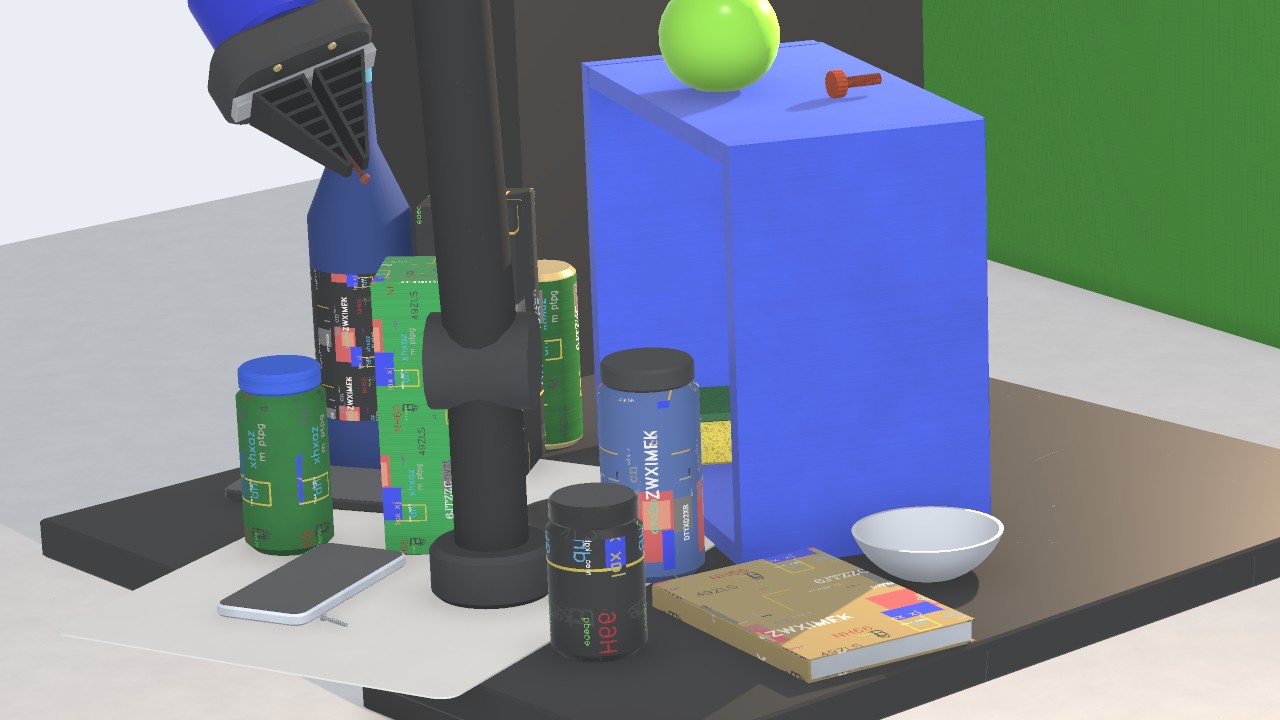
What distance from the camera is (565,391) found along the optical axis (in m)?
2.880

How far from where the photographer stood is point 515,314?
2.516 meters

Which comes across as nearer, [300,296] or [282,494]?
[282,494]

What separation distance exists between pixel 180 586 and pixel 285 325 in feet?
14.262

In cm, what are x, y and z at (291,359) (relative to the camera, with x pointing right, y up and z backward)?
(-23.8, 0.0, -266.6)

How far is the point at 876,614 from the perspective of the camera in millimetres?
2455

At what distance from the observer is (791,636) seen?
2.421m

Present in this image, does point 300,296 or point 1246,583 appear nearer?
point 1246,583

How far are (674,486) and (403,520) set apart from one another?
0.206 m

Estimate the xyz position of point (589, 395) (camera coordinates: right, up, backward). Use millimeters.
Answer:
(-39, -28, -3030)

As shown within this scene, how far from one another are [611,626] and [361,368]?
1.539 ft

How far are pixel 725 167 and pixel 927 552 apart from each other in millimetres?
282

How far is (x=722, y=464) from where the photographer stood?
278.7 cm

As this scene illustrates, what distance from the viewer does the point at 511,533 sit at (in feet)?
8.343

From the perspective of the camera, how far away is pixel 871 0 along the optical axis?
485.8 cm

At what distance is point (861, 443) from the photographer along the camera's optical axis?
102.49 inches

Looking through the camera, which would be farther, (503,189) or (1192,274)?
(1192,274)
